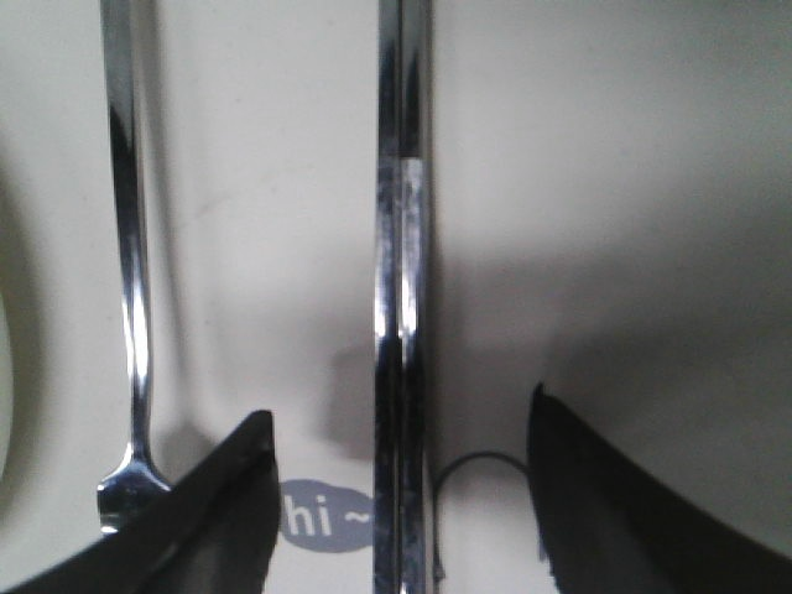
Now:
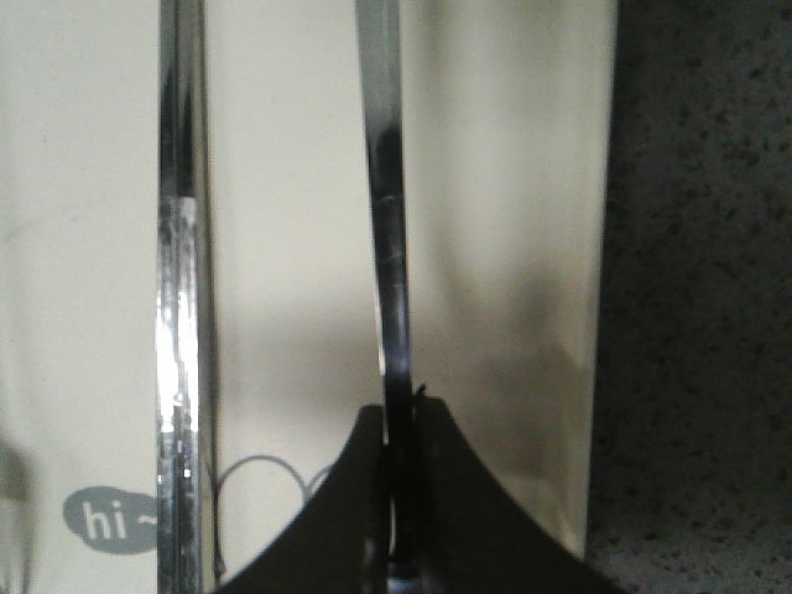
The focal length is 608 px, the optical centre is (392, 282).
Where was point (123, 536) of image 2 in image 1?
[328, 533]
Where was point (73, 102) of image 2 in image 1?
[275, 53]
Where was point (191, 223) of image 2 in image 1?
[416, 188]
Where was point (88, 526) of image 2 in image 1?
[290, 521]
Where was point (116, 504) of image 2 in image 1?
[321, 499]
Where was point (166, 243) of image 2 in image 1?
[387, 212]
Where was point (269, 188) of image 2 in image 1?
[508, 144]
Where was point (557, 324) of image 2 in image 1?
out of view
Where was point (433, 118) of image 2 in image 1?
[734, 44]
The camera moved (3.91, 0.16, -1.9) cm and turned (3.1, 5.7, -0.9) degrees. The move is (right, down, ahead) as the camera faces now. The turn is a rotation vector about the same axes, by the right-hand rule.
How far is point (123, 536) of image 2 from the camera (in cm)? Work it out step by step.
Match in image 1: (328, 533)
Lens distortion: small
Without the rotation = (328, 533) rotated by (-3.1, -5.7, 0.9) degrees = (259, 575)
Shift in x = 259 - 123 = 136 px
Pixels from centre = 259 - 392 = -133 px
Depth = (focal length · move right - pixels from centre · move ahead) / shift = (608 · 3.91 - (-133) · (-1.9)) / 136 = (2377.28 - 252.7) / 136 = 2124.58 / 136 = 15.6 cm
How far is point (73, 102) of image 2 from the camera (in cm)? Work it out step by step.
Match in image 1: (275, 53)
Lens distortion: small
Without the rotation = (275, 53) rotated by (-3.1, -5.7, 0.9) degrees = (217, 83)
Shift in x = 217 - 73 = 144 px
Pixels from centre = 217 - 392 = -175 px
Depth = (focal length · move right - pixels from centre · move ahead) / shift = (608 · 3.91 - (-175) · (-1.9)) / 144 = (2377.28 - 332.5) / 144 = 2044.78 / 144 = 14.2 cm
